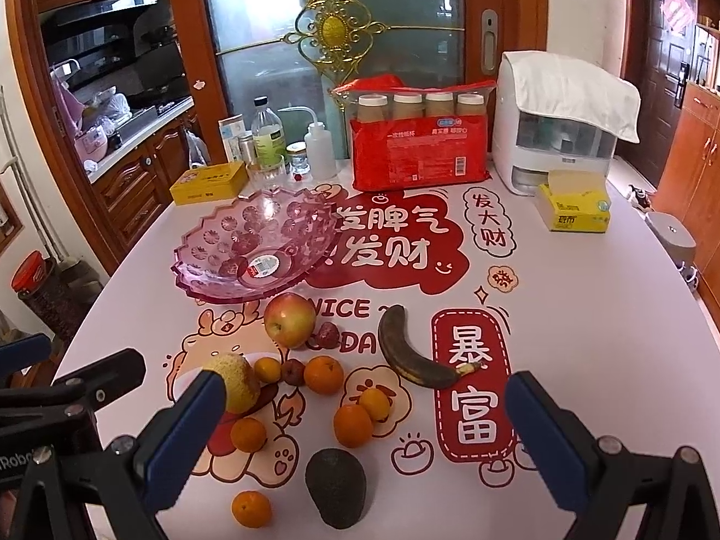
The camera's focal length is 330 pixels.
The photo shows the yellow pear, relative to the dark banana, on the left.
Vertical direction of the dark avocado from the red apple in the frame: down
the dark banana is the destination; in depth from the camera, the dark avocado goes farther
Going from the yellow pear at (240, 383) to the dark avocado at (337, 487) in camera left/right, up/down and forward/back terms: 0.108 m right, 0.075 m down and 0.069 m back.
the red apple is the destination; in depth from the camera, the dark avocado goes farther
